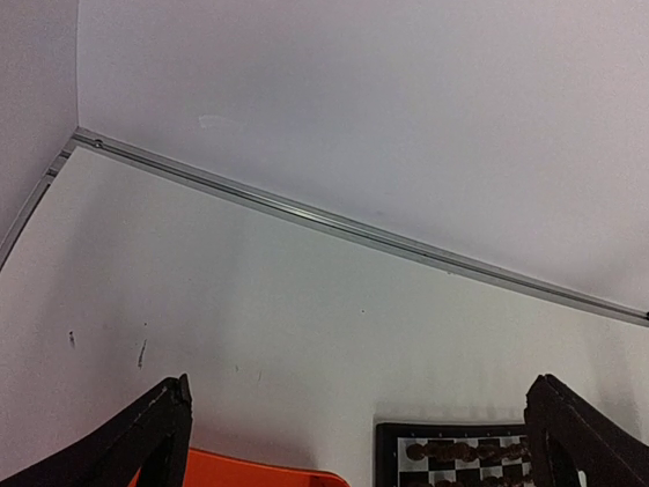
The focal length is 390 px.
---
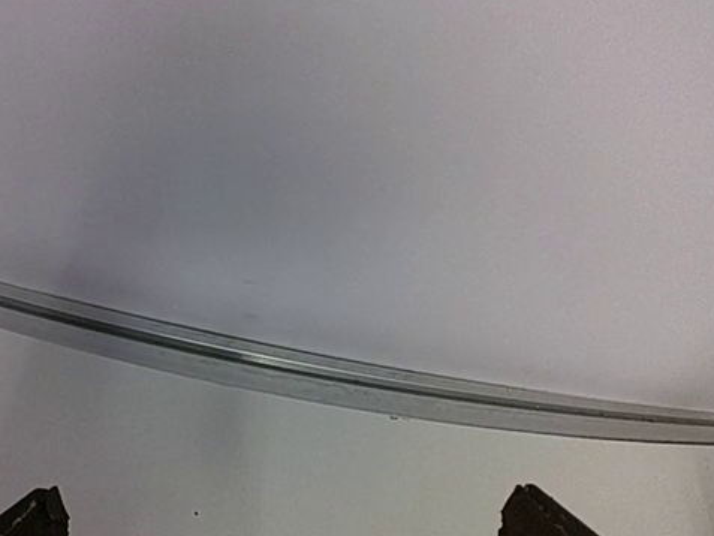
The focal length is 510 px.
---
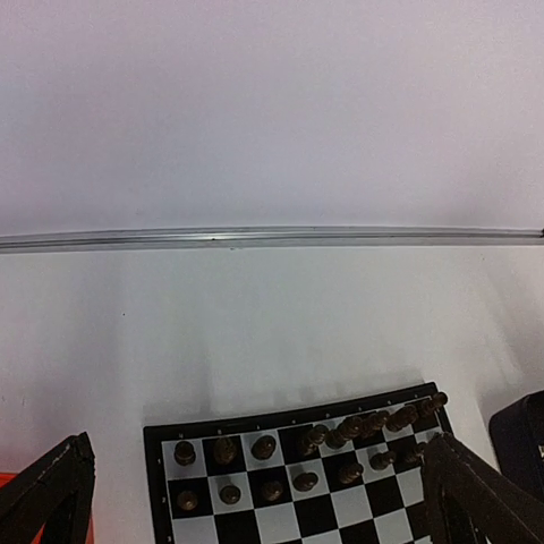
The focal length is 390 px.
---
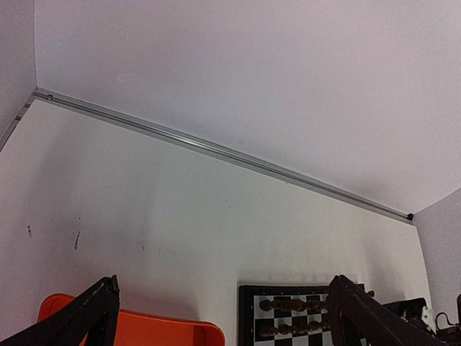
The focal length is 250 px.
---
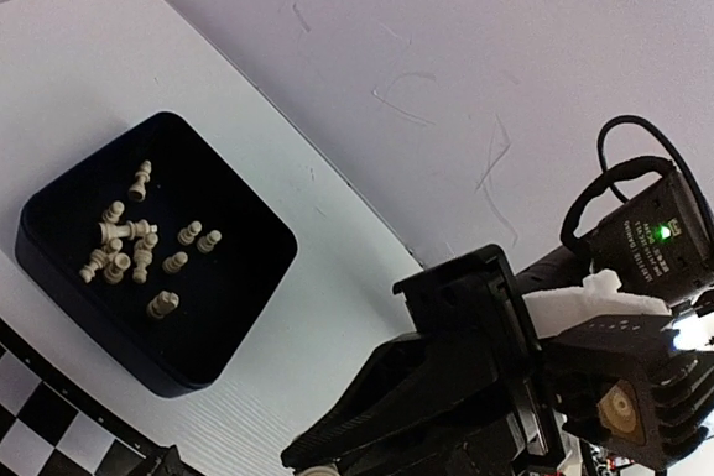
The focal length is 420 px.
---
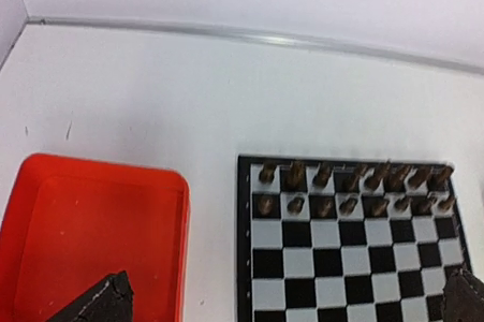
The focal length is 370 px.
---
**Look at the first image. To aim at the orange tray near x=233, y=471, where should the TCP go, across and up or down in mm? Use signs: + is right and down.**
-98, 207

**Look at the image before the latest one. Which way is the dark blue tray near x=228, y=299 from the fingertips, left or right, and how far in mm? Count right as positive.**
-81

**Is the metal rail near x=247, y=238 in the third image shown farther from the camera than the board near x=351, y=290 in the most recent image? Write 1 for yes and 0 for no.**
1

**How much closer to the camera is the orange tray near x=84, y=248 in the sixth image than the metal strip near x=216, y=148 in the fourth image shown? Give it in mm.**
112

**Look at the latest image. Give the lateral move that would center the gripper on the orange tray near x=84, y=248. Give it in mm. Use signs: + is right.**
-216

